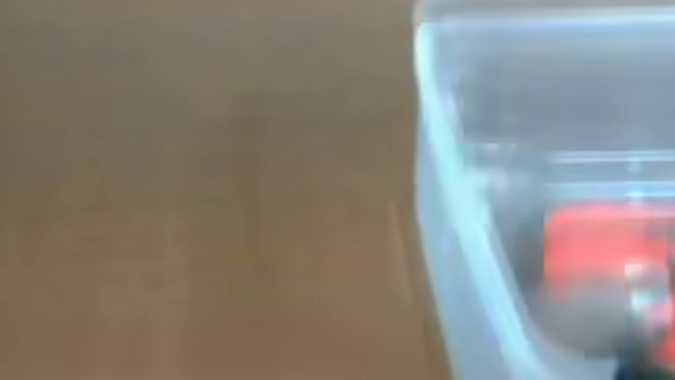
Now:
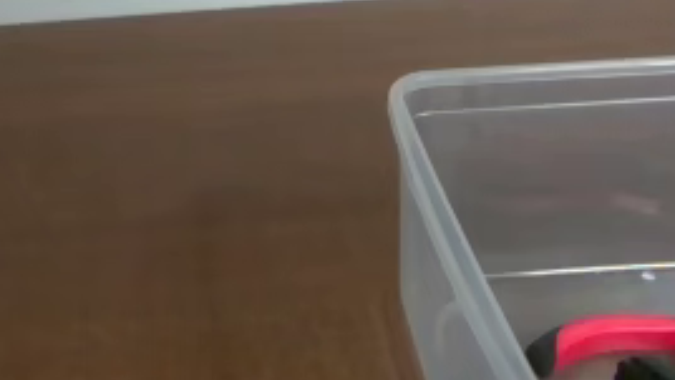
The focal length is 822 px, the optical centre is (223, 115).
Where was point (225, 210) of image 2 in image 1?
[259, 109]
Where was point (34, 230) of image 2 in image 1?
[86, 122]
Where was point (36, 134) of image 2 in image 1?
[84, 26]
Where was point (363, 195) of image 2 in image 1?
[387, 100]
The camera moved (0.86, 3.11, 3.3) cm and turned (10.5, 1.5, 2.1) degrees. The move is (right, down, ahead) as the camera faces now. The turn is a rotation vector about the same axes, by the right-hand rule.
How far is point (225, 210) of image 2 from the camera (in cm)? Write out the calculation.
Same point in image 1: (259, 109)
Lens distortion: small
Without the rotation = (259, 109) rotated by (-10.5, -1.5, -2.1) degrees = (240, 260)
Parallax in y = 260 - 210 = 50 px
Pixels from centre = 260 - 115 = 145 px
Depth = (focal length × move down - pixels from centre × move ahead) / parallax = (822 × 3.11 - 145 × 3.3) / 50 = (2556.42 - 478.5) / 50 = 2077.92 / 50 = 41.6 cm
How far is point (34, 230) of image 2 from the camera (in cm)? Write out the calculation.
Same point in image 1: (86, 122)
Lens distortion: small
Without the rotation = (86, 122) rotated by (-10.5, -1.5, -2.1) degrees = (64, 281)
Parallax in y = 281 - 230 = 51 px
Pixels from centre = 281 - 115 = 166 px
Depth = (focal length × move down - pixels from centre × move ahead) / parallax = (822 × 3.11 - 166 × 3.3) / 51 = (2556.42 - 547.8) / 51 = 2008.62 / 51 = 39.4 cm
